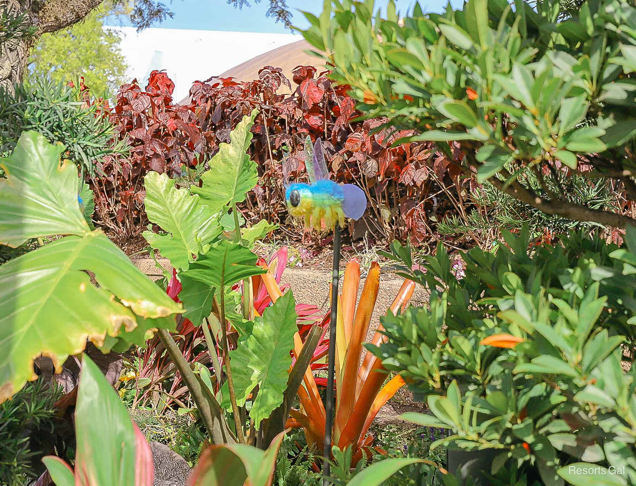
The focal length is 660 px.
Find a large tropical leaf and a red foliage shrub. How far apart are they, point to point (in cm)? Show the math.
Large tropical leaf: at (265, 359), depth ≈ 207.5 cm
Red foliage shrub: at (274, 150), depth ≈ 421.7 cm
Offset in the image plane ≈ 96.9 cm
Depth offset = 421.7 - 207.5 = 214.2 cm
Distance = sqrt(offset in the image plane^2 + depth offset^2) = sqrt(96.9^2 + 214.2^2) = 235.1 cm
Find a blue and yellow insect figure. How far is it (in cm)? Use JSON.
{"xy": [323, 193], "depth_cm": 177.5}
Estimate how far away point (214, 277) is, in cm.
184.2
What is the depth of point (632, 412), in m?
1.298
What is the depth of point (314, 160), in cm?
184.0
